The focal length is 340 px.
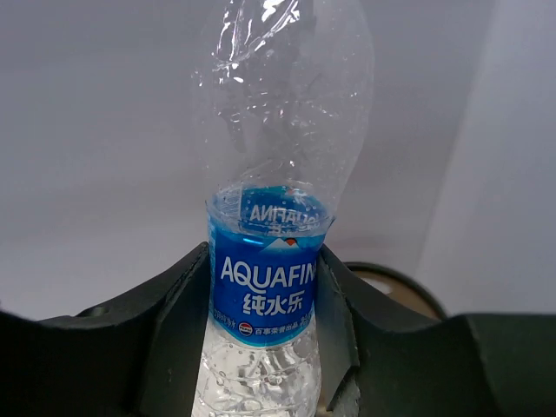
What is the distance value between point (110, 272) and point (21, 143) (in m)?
0.211

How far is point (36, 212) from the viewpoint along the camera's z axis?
1.334 ft

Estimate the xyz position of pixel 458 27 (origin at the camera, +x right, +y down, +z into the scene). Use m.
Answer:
(0.190, -0.197, 0.355)

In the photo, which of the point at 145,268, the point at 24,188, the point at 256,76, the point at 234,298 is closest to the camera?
the point at 234,298

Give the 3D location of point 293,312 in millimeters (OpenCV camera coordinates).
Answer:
(5, 35, 122)

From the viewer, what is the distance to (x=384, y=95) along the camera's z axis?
0.384 metres

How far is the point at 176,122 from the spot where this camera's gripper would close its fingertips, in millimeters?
266

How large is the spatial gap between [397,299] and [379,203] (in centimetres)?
13.5

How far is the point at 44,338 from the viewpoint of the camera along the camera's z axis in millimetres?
44

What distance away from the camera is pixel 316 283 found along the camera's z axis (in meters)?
0.134

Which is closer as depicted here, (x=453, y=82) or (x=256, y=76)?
(x=256, y=76)

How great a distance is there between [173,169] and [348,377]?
0.363m

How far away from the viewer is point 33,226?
41.8 cm

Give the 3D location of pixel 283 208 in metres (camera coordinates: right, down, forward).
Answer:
(0.002, -0.002, 0.127)

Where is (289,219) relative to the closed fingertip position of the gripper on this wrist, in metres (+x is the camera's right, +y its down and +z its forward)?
(0.011, -0.014, -0.025)

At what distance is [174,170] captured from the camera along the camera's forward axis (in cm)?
40.1

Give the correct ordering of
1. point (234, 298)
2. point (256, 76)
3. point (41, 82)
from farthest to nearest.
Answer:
1. point (41, 82)
2. point (256, 76)
3. point (234, 298)

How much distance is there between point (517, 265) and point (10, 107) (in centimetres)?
55.1

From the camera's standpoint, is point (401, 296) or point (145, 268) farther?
point (145, 268)

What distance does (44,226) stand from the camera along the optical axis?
1.381 feet

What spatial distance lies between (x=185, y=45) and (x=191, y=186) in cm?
16.0

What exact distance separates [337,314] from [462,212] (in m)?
0.431

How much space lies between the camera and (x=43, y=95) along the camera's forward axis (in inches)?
12.92

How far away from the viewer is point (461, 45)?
1.199ft

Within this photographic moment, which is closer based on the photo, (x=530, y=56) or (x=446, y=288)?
(x=530, y=56)

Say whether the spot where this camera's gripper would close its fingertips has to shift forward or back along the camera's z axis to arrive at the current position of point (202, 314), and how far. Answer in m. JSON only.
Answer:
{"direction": "back", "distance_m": 0.026}

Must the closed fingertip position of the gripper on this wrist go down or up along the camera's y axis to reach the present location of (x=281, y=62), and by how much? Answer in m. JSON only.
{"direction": "up", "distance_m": 0.136}
